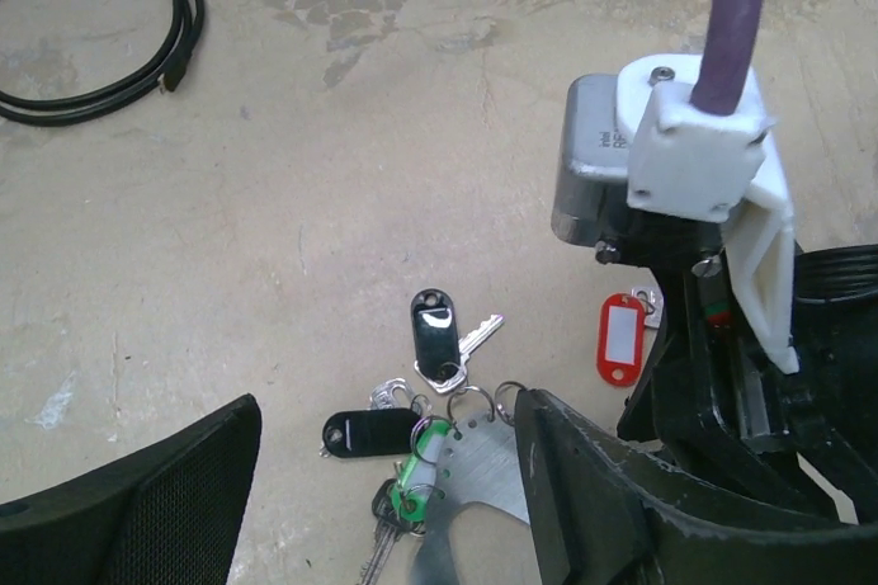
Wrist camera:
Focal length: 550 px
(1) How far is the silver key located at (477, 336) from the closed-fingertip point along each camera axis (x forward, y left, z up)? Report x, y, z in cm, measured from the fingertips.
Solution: (13.4, -3.5, 1.0)
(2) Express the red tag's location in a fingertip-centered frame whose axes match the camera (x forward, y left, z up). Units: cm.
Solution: (13.1, -10.8, 0.4)
